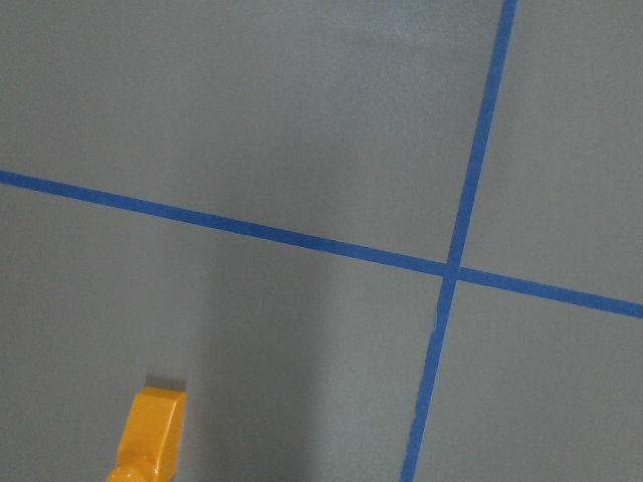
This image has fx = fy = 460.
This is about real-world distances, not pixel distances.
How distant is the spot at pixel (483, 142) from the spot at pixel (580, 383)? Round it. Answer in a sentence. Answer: It comes to 7 in.
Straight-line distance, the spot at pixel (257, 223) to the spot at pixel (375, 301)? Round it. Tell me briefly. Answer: Around 4 in.
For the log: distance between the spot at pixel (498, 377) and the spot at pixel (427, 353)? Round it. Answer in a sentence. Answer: The distance is about 2 in.
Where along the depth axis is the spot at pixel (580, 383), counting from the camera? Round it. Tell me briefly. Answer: 13 in, roughly.
